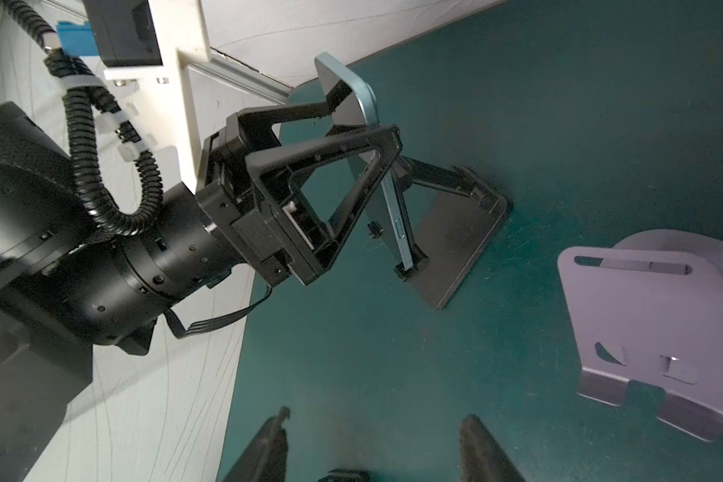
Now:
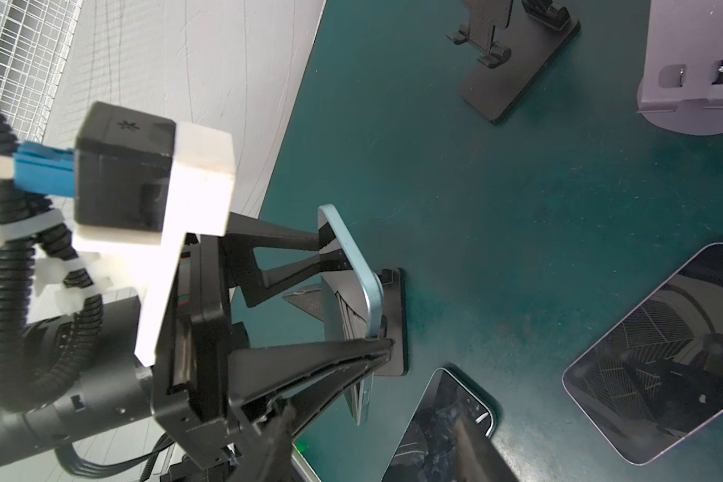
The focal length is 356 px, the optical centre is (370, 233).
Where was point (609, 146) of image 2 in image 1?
[564, 373]
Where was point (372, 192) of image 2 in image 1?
[334, 363]
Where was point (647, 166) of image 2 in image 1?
[612, 415]
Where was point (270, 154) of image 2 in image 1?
[247, 289]
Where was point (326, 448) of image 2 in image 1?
out of view
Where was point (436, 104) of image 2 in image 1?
[383, 271]
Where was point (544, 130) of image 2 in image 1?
[490, 332]
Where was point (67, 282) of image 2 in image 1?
moved
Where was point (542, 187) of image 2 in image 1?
[497, 409]
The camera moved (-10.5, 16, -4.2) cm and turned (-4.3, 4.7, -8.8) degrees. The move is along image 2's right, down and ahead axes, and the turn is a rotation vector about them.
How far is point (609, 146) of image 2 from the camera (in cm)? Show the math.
Same point in image 1: (564, 373)
Lens distortion: small, but non-square pixels can throw off triangulation
Depth ≈ 30.5 cm
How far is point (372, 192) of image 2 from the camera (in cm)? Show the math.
Same point in image 1: (334, 363)
Lens distortion: small, but non-square pixels can throw off triangulation
Depth ≈ 48.7 cm
